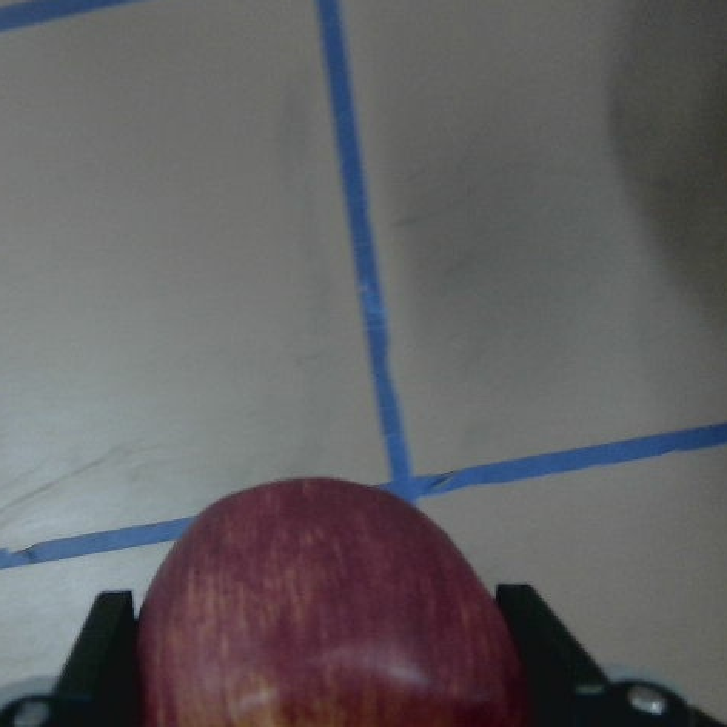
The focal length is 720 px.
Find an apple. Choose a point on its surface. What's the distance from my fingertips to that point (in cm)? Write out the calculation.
Where the fingertips would meet: pixel (311, 615), depth ≈ 16.0 cm
Apple: pixel (311, 603), depth ≈ 12.5 cm
Ahead = object depth − fingertip depth = 12.5 − 16.0 = -3.5 cm
Right of the fingertips ≈ -0.3 cm
Down from the fingertips ≈ -1.5 cm
Total distance = √(ahead² + right² + down²) = √((-3.5)² + (-0.3)² + (-1.5)²) = 3.8 cm
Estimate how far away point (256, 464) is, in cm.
33.5
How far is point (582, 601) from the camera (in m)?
0.34
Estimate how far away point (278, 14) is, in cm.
30.6
